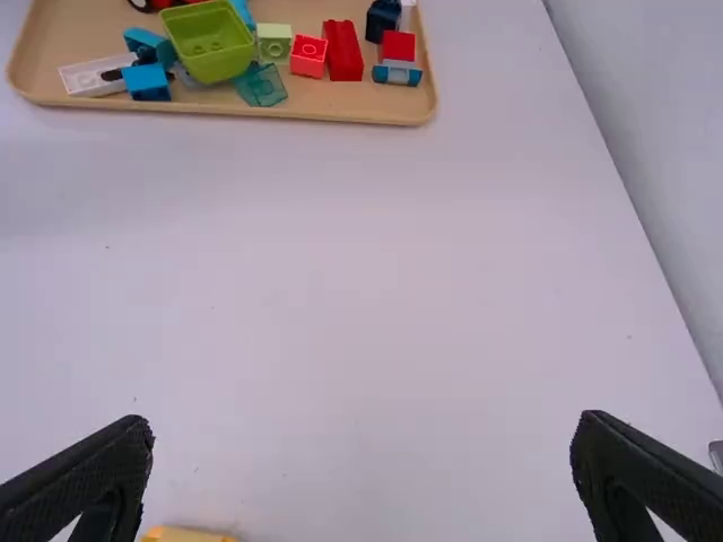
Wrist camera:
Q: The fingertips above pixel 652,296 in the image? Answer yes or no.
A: No.
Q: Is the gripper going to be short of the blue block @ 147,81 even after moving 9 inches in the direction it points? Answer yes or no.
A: yes
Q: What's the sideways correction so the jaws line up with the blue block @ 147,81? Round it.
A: The arm's lateral step to align the jaws with the blue block @ 147,81 is 7 inches left.
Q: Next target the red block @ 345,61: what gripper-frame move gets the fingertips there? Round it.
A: The displacement from the fingertips to the red block @ 345,61 in the end-effector frame is 1 inch left, 3 inches up and 16 inches forward.
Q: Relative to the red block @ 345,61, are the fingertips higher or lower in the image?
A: The fingertips are lower in the image.
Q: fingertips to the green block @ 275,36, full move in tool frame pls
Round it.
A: In the end effector's own frame, reaching the green block @ 275,36 takes a move of 3 inches left, 4 inches up and 15 inches forward.
